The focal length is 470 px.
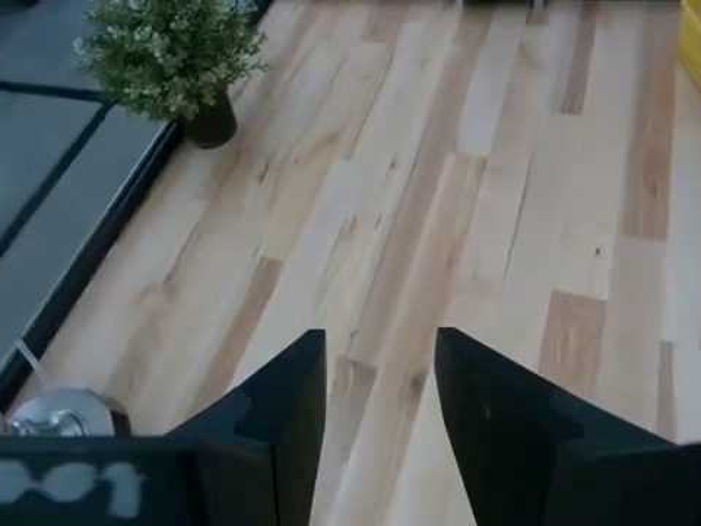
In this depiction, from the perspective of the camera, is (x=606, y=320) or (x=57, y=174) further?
(x=57, y=174)

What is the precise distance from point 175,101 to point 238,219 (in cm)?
14.3

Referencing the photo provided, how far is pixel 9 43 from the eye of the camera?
2628 millimetres

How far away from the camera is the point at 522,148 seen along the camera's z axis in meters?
0.53

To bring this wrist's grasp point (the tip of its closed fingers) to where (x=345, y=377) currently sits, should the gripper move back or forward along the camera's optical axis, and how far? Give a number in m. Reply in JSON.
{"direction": "forward", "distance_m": 0.321}

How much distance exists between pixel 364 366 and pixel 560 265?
0.679 feet

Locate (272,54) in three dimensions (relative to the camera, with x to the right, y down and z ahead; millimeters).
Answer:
(-117, -311, 705)

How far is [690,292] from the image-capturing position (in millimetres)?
412

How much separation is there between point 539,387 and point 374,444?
1.140 ft

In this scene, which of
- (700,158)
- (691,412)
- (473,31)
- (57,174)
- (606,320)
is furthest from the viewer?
(57,174)

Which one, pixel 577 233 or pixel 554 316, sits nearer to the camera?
pixel 554 316

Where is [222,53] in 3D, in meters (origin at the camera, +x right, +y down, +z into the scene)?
(-0.136, -0.222, 0.499)

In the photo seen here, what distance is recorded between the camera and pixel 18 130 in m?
2.18

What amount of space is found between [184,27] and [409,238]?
12.17 inches

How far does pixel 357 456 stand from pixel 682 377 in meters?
0.27

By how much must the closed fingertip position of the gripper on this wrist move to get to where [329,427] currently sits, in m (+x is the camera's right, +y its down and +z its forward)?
(-0.027, 0.123, 0.301)

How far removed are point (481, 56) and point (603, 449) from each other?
0.65 metres

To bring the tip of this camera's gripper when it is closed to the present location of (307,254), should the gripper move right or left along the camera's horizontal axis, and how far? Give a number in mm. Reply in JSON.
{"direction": "left", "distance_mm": 55}

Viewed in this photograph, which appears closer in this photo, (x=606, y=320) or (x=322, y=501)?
(x=322, y=501)

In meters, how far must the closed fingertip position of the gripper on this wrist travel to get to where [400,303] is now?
0.35

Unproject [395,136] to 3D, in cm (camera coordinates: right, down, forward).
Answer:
(5.3, -15.2, 57.2)

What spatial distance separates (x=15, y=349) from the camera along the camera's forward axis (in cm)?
48.9

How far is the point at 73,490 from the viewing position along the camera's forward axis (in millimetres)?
35

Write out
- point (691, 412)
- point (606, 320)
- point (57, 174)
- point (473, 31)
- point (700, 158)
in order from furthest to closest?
point (57, 174), point (473, 31), point (700, 158), point (606, 320), point (691, 412)

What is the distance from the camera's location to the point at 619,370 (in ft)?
1.28

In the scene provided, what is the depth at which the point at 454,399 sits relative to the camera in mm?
92

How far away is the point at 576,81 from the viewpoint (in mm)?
563
